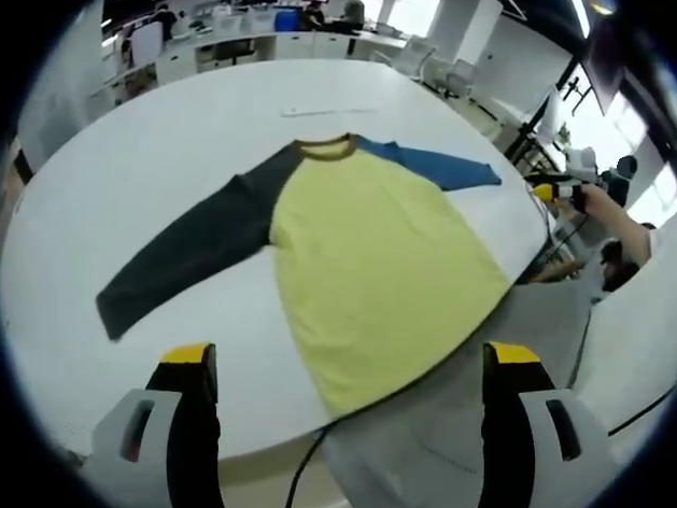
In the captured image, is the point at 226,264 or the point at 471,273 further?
the point at 471,273

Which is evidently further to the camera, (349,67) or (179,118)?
(349,67)

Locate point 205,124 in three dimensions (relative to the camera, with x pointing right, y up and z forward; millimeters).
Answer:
(-330, 312, 420)

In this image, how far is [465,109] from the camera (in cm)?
303.4

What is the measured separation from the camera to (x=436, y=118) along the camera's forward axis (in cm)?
63.5

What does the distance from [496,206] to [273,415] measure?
606mm

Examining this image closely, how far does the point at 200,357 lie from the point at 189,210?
30.6 centimetres

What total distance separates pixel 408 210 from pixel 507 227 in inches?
10.99

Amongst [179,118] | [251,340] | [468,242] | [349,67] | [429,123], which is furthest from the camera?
[349,67]

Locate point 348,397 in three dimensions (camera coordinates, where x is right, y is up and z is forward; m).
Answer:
(0.009, -0.164, 0.224)

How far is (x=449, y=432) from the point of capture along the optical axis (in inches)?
8.34

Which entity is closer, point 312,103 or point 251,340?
point 251,340

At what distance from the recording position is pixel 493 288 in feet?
1.083

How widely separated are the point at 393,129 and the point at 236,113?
16.10 inches

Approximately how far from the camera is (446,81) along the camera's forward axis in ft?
8.103

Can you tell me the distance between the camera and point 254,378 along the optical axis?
8.63 inches

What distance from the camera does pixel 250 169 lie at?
0.364 metres

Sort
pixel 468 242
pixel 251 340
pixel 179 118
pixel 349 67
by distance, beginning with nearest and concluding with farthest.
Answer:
pixel 251 340 < pixel 468 242 < pixel 179 118 < pixel 349 67

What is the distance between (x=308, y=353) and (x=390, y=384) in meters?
0.105

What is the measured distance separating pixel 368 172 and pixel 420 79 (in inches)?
95.28

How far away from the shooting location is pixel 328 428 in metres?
0.206

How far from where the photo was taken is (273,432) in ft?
0.627

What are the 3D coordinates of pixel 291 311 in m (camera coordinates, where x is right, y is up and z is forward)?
(-0.057, -0.069, 0.264)
